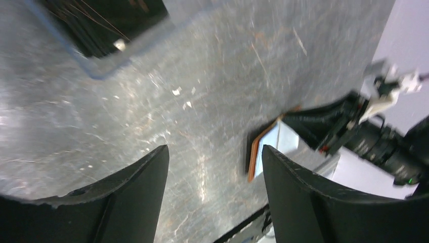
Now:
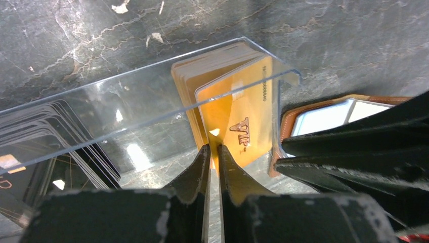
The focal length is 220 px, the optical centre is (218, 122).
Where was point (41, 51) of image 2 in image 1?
[135, 115]
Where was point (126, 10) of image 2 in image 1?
[178, 92]
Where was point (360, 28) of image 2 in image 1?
[275, 93]
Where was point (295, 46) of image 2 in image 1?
[248, 103]
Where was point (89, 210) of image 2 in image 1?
on the gripper
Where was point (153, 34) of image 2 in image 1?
[187, 103]
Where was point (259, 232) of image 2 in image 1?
on the gripper
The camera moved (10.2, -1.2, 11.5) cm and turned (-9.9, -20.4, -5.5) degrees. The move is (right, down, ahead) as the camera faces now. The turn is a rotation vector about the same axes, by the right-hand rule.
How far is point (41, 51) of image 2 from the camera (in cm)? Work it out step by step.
Match in image 1: (135, 115)
Lens distortion: small
Without the rotation = (135, 115) rotated by (9.9, 20.4, 5.5) degrees = (219, 74)
Shift in x = 219 - 41 = 178 px
Pixels from centre = 219 - 218 = 1 px
Depth = (focal length * move right - pixels from centre * move ahead) / shift = (220 * 10.2 - 1 * 11.5) / 178 = (2244 - 11.5) / 178 = 2232.5 / 178 = 12.5 cm
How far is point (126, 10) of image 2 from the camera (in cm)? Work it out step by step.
Match in image 1: (178, 92)
Lens distortion: small
Without the rotation = (178, 92) rotated by (9.9, 20.4, 5.5) degrees = (262, 51)
Shift in x = 262 - 126 = 136 px
Pixels from centre = 262 - 218 = 44 px
Depth = (focal length * move right - pixels from centre * move ahead) / shift = (220 * 10.2 - 44 * 11.5) / 136 = (2244 - 506) / 136 = 1738 / 136 = 12.8 cm
